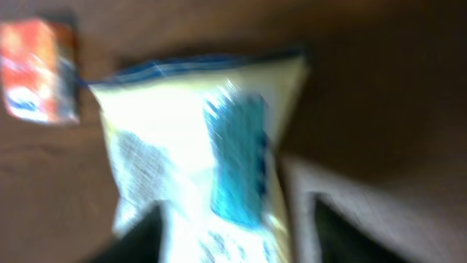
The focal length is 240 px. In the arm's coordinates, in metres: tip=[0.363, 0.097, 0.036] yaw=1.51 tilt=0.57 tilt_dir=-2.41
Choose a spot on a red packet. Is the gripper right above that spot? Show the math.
Red packet: pixel (38, 41)
Where the gripper would land: (264, 188)
Offset right in the picture ≈ -0.166 m
Offset up in the picture ≈ 0.099 m
Picture right, in the arm's axes = (cos(yaw), sin(yaw)) = (cos(1.51), sin(1.51)) = (0.061, 0.998)
Picture up, in the arm's axes = (-sin(yaw), cos(yaw)) = (-0.998, 0.061)
Move = offset right * picture right + offset up * picture up = -0.166 * (0.061, 0.998) + 0.099 * (-0.998, 0.061) = (-0.109, -0.160) m
Target = tip + move = (0.363, 0.097) + (-0.109, -0.160) = (0.254, -0.063) m
Distance to move = sqrt((-0.109)^2 + (-0.160)^2) = 0.194 m
Lined up (within 0.02 m)? 0.194 >= 0.02, so no
